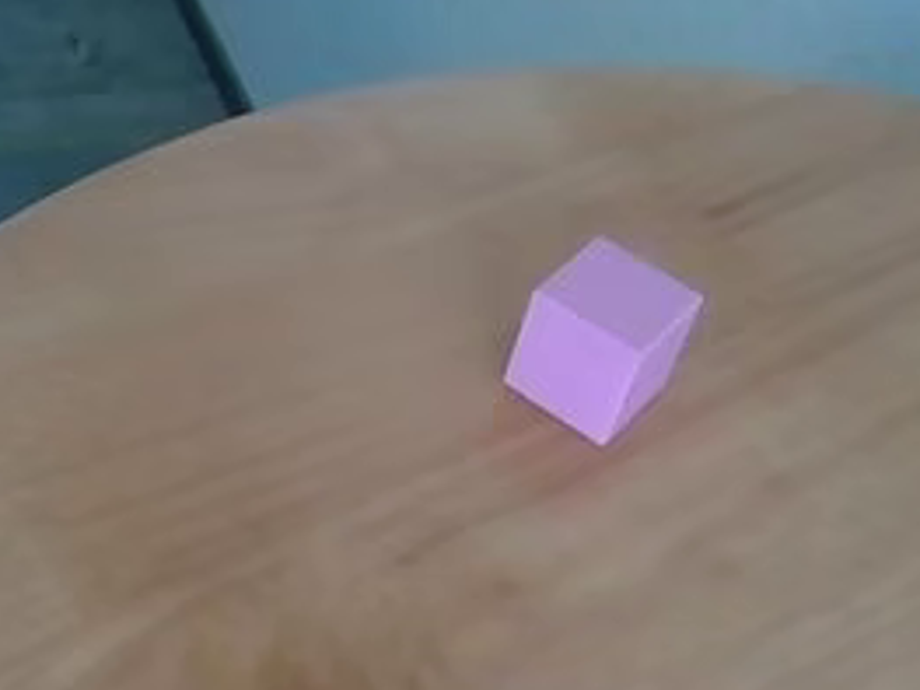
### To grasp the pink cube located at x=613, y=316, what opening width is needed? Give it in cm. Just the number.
3.8

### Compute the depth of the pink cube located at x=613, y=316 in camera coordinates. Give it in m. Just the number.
0.315

